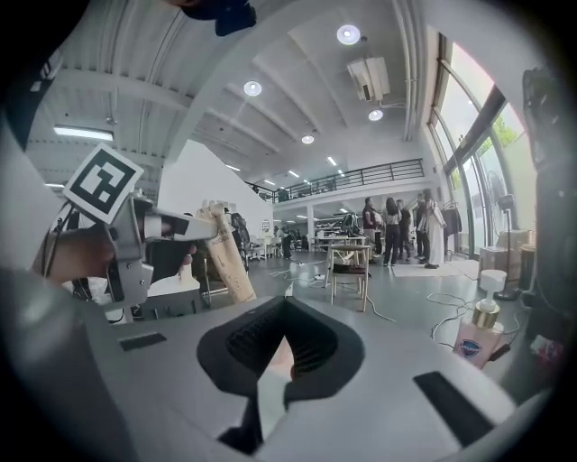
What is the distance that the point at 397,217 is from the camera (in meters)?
2.676

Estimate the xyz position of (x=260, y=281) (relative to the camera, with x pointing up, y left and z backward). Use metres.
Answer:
(-0.955, 0.506, -2.328)

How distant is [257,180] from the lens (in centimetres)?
847.6

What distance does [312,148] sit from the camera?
6.240m

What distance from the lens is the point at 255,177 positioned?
8529mm

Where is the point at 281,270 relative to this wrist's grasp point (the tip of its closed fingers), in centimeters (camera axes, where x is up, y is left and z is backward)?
(-92.1, 14.7, -301.5)

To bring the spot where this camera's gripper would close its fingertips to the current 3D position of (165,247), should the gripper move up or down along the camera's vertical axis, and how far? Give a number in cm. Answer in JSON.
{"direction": "up", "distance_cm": 2.9}

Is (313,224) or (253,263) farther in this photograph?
(313,224)

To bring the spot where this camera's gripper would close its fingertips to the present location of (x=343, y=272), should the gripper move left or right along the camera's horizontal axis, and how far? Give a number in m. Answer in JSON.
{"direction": "right", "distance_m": 0.571}

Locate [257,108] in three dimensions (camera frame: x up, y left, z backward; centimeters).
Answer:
(497.6, 127.8, -448.3)

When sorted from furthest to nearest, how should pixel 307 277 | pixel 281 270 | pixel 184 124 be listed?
pixel 281 270
pixel 307 277
pixel 184 124

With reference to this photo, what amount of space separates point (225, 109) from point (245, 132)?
4.686 ft

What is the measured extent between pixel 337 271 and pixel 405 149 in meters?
6.009

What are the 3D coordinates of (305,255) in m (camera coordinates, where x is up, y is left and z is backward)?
(-1.029, -0.645, -5.116)

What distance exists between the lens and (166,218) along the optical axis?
0.130m

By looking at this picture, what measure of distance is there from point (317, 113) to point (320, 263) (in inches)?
236.75

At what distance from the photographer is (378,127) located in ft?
14.195

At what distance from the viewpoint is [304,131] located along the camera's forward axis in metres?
5.912

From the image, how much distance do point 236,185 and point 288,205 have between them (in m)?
3.253

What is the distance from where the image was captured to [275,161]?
7.525 meters

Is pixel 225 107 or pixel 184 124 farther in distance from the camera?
pixel 225 107

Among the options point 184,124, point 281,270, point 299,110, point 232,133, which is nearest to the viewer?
point 184,124

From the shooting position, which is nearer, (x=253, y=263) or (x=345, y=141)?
(x=253, y=263)

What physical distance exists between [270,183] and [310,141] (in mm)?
3653

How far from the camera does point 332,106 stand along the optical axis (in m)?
4.260

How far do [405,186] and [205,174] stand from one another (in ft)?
21.881

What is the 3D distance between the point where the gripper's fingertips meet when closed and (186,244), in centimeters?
14.9
